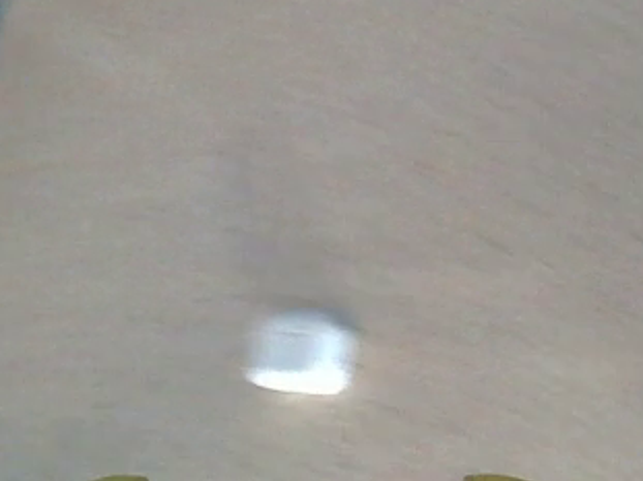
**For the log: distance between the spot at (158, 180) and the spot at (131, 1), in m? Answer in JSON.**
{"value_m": 0.210}

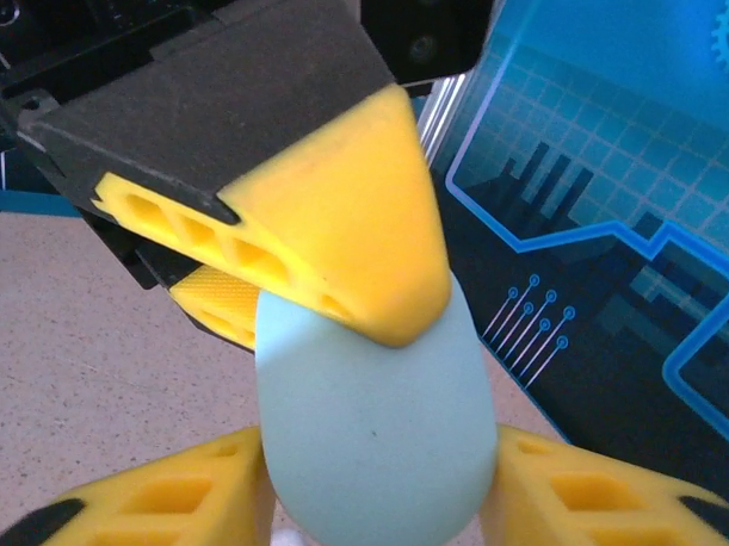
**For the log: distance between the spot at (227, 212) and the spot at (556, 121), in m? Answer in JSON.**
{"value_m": 0.718}

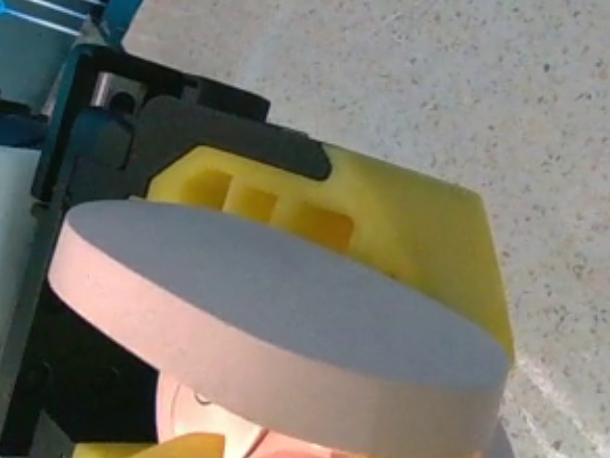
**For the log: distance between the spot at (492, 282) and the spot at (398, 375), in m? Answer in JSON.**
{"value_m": 0.056}

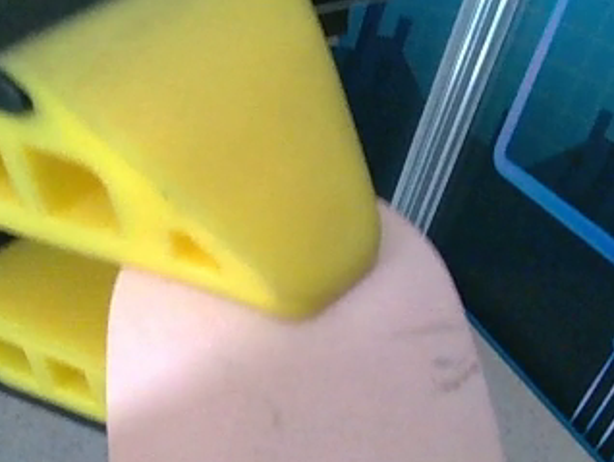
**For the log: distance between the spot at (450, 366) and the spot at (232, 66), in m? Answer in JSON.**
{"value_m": 0.037}

